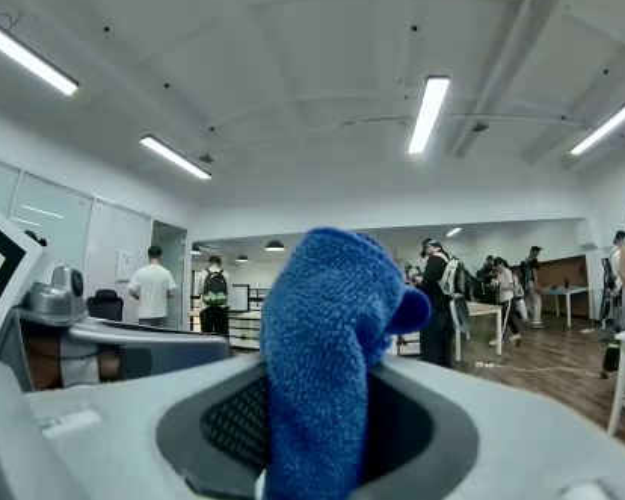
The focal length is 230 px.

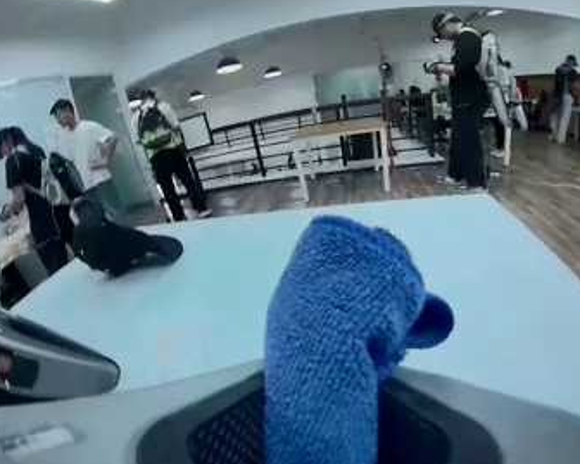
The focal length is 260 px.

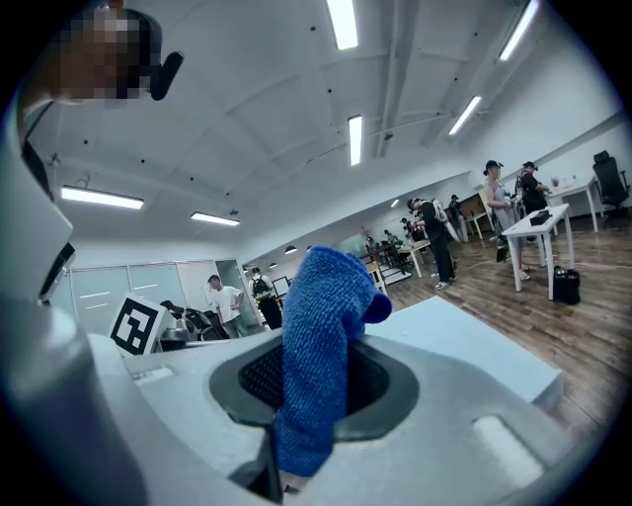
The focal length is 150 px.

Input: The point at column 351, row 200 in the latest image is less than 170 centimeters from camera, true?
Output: No
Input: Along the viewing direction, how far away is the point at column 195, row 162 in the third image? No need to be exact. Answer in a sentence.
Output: The depth of the point at column 195, row 162 in the third image is 201 centimeters.
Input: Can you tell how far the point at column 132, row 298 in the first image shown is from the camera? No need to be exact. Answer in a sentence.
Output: The depth at the point at column 132, row 298 in the first image shown is 304 centimeters.
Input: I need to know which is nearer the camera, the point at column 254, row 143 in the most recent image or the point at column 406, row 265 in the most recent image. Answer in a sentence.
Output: Comparing how far the point at column 254, row 143 in the most recent image and the point at column 406, row 265 in the most recent image are from the camera, the nearer is the point at column 254, row 143 in the most recent image.
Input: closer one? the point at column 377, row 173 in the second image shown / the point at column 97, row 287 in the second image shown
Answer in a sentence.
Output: Comparing the point at column 377, row 173 in the second image shown with the point at column 97, row 287 in the second image shown, the nearer to the camera is the point at column 97, row 287 in the second image shown.
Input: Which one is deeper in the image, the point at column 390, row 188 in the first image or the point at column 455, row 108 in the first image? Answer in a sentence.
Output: Ranking the point at column 455, row 108 in the first image and the point at column 390, row 188 in the first image by depth, the farther comes out as the point at column 390, row 188 in the first image.
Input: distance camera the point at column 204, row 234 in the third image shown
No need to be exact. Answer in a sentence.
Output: The distance from the camera to the point at column 204, row 234 in the third image shown is 356 centimeters.
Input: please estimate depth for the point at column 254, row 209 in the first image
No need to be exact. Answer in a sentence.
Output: The point at column 254, row 209 in the first image is at a depth of 417 centimeters.
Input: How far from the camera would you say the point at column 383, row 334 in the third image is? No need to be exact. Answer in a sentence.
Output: From the lens, the point at column 383, row 334 in the third image is about 67 centimeters away.
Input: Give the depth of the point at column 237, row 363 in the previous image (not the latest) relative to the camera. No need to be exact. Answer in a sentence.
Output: Relative to the camera, the point at column 237, row 363 in the previous image (not the latest) sits at a depth of 28 centimeters.
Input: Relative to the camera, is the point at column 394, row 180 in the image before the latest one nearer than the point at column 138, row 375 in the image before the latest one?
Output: No
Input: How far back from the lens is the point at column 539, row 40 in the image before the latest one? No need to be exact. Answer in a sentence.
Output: Relative to the camera, the point at column 539, row 40 in the image before the latest one sits at a depth of 291 centimeters.
